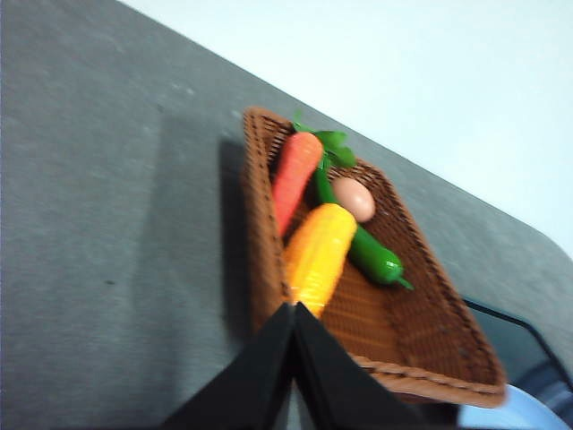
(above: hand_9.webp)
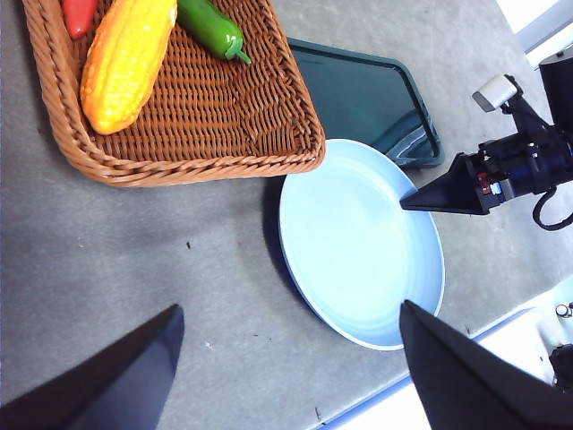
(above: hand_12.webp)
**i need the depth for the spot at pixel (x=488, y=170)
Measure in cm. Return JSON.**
{"result_cm": 38}

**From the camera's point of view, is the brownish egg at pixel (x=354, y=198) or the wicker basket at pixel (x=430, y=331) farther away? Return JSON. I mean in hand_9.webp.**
{"result": "brownish egg"}

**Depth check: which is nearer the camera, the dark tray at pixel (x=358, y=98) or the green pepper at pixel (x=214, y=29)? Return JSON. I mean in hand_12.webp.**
{"result": "green pepper"}

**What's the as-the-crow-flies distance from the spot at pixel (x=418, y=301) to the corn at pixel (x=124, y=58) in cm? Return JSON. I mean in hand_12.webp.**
{"result_cm": 33}

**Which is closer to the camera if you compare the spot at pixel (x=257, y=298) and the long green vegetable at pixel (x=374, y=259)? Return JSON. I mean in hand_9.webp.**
{"result": "spot at pixel (x=257, y=298)"}

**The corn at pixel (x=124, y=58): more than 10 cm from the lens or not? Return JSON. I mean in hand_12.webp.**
{"result": true}

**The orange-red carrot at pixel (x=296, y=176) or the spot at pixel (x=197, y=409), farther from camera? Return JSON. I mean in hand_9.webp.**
{"result": "orange-red carrot at pixel (x=296, y=176)"}

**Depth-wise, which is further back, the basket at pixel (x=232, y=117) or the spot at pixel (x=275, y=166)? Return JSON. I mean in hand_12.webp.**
{"result": "basket at pixel (x=232, y=117)"}

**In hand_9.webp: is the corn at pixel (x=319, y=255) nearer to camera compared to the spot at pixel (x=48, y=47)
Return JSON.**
{"result": true}

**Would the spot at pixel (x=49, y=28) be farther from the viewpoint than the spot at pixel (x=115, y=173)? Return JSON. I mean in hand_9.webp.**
{"result": true}

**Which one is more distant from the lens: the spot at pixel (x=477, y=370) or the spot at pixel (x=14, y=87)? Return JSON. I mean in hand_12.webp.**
{"result": "spot at pixel (x=14, y=87)"}

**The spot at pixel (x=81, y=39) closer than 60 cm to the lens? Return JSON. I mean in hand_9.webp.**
{"result": true}

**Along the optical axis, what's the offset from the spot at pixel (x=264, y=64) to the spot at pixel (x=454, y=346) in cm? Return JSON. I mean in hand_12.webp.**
{"result_cm": -27}

